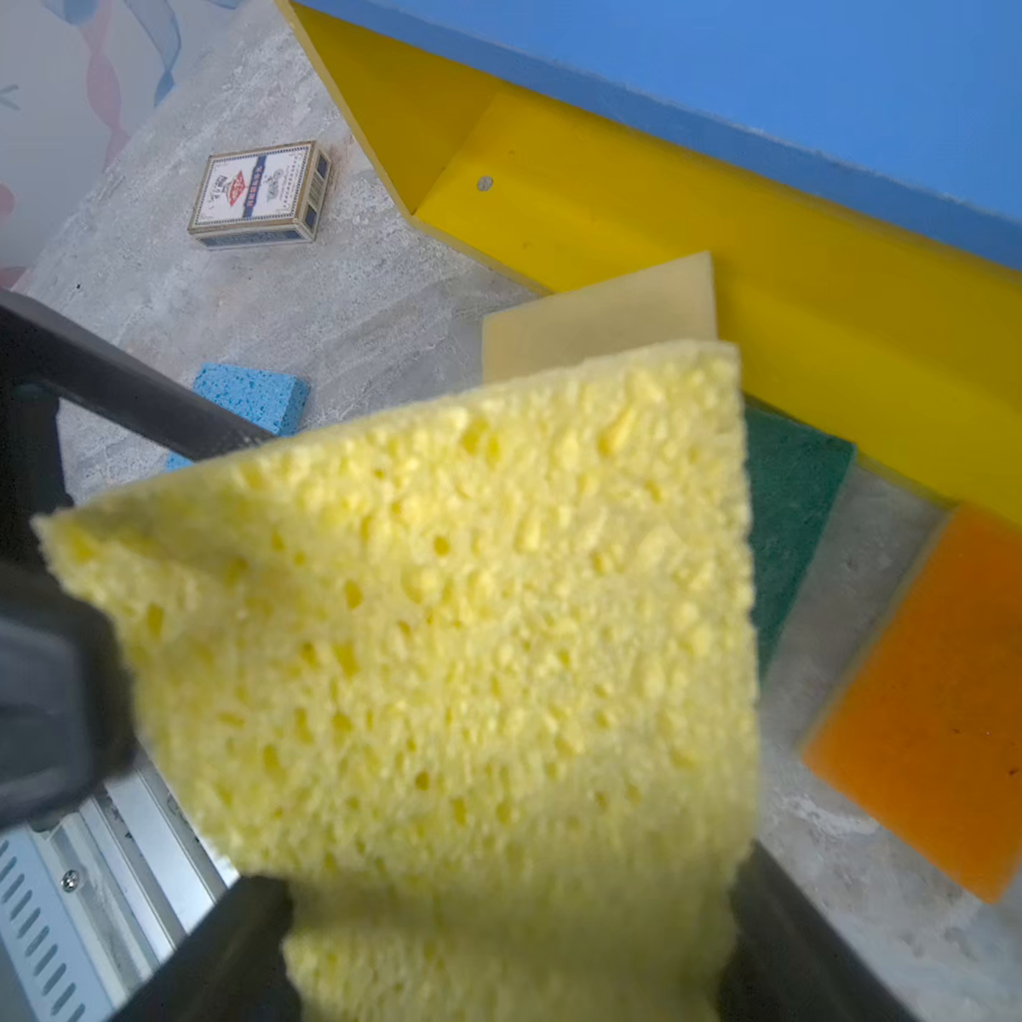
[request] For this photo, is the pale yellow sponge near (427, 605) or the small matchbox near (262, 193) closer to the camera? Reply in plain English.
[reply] The pale yellow sponge near (427, 605) and the small matchbox near (262, 193) differ in depth, and the closer of them is the pale yellow sponge.
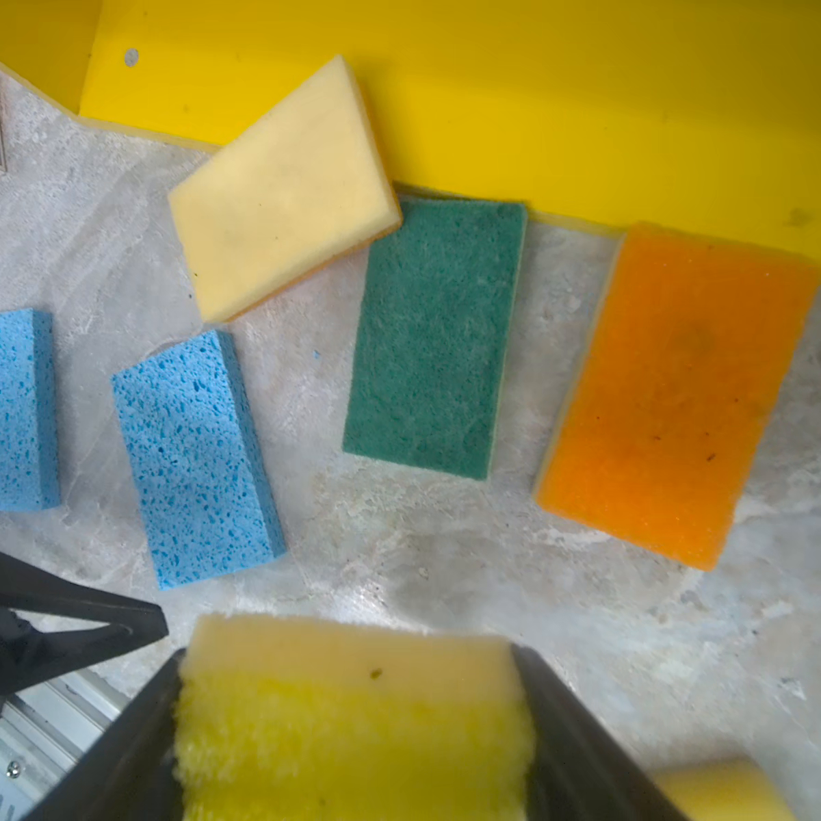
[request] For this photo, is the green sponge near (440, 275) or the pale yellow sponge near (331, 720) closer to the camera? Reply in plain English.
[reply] The green sponge near (440, 275) and the pale yellow sponge near (331, 720) differ in depth, and the closer of them is the pale yellow sponge.
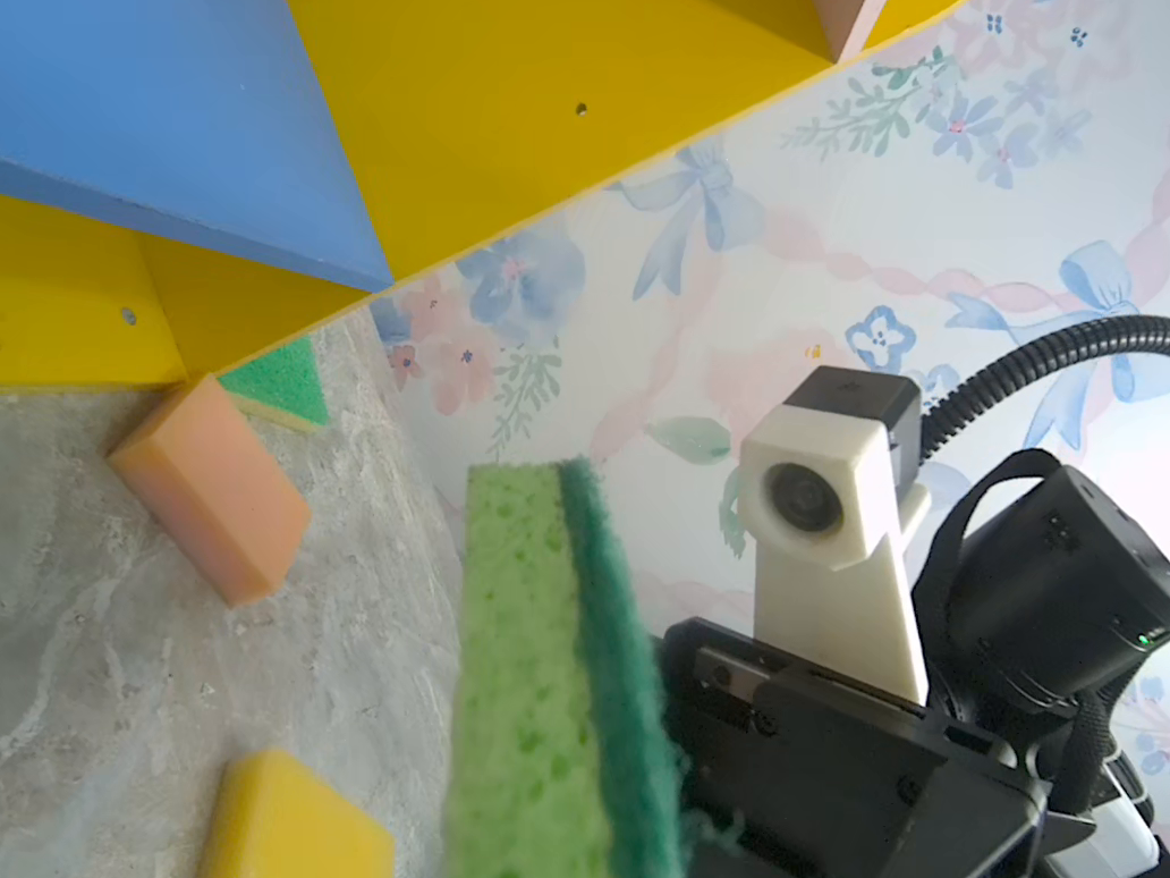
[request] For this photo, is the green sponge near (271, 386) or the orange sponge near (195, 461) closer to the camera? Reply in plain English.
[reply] The green sponge near (271, 386) and the orange sponge near (195, 461) differ in depth, and the closer of them is the orange sponge.
